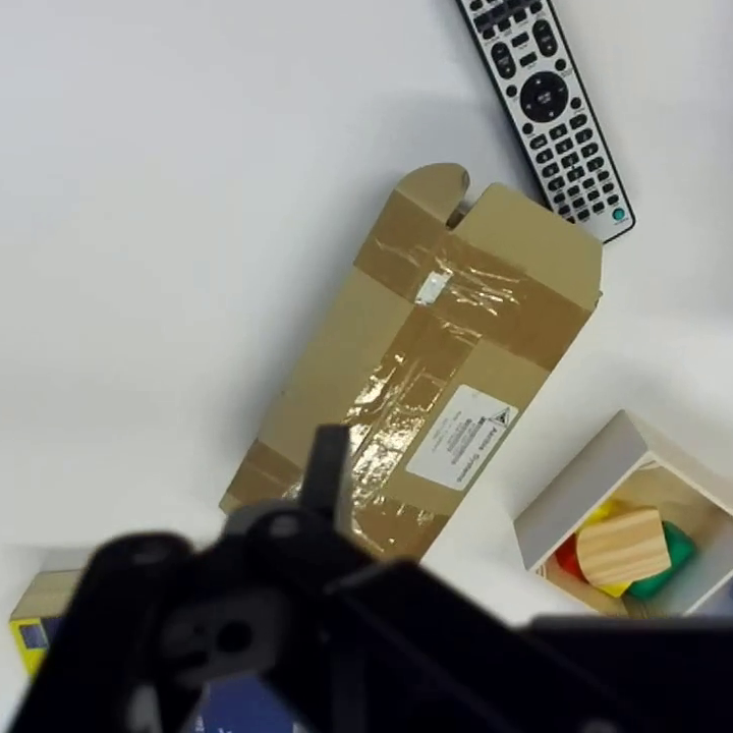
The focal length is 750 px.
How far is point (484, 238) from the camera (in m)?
0.454
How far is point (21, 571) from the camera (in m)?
0.610
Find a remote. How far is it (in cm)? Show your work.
Pixel: (547, 111)
Endpoints: (515, 129), (588, 97)
Size in the image = √((588 − 515)² + (129 − 97)²) = 80 px
True size ≈ 4.8 cm
Depth = focal length × true size / size in the image = 750 × 4.8 / 80 = 45.0 cm
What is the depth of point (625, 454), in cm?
54.2
